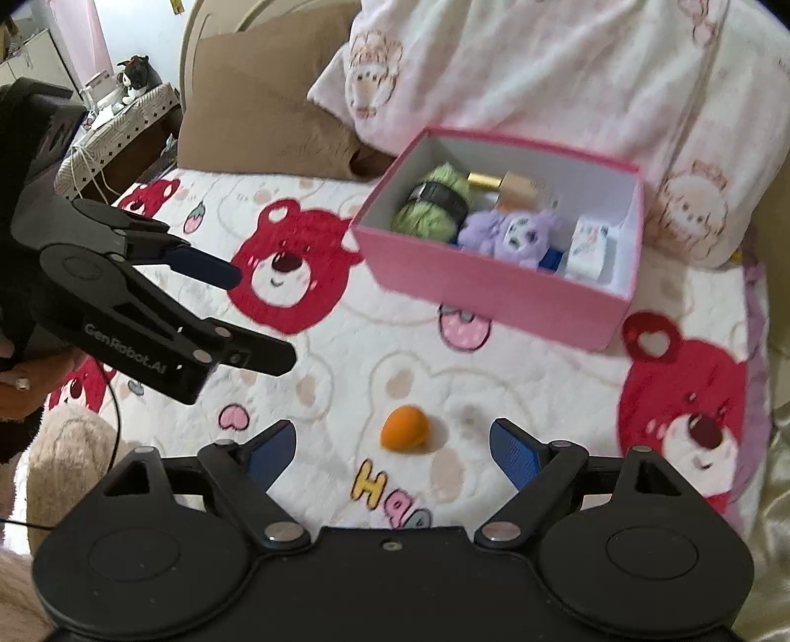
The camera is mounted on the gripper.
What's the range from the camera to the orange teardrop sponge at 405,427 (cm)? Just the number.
33.3
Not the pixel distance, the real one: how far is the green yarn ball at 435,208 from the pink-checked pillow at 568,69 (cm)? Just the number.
24.9
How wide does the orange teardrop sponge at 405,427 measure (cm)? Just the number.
4.4
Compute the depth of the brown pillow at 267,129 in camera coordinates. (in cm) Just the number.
57.3
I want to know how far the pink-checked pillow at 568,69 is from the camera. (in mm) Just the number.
306
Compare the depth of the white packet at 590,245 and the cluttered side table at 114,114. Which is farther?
cluttered side table
